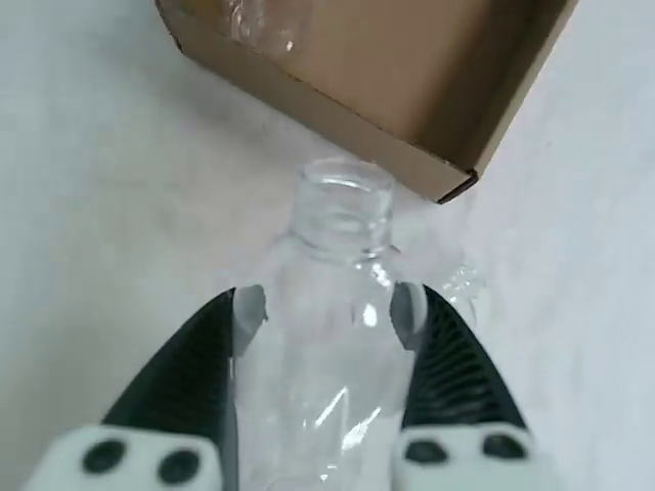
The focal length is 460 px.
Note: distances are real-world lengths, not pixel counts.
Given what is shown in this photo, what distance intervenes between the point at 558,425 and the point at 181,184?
8.69 inches

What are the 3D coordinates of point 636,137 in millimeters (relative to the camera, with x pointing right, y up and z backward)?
(165, 60, -254)

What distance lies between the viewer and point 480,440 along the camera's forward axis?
79mm

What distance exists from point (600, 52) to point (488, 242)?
0.425 feet

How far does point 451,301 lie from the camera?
0.234 m

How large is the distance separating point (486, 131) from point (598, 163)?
3.21 inches

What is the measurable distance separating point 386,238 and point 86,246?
146 millimetres

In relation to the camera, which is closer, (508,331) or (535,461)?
(535,461)

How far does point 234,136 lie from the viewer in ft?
0.775

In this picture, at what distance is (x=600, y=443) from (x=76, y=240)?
0.274 metres

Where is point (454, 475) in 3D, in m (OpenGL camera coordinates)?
(0.019, -0.036, -0.072)

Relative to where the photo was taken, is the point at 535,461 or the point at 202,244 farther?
the point at 202,244

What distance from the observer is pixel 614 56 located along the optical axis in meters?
0.260

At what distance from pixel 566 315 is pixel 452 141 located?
106 millimetres

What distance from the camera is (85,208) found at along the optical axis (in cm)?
22.5

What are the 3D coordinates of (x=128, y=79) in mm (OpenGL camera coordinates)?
(-105, 85, -236)

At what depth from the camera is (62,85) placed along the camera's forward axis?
233 millimetres

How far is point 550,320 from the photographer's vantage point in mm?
235

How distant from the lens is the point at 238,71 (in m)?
0.215

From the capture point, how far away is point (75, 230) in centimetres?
22.3
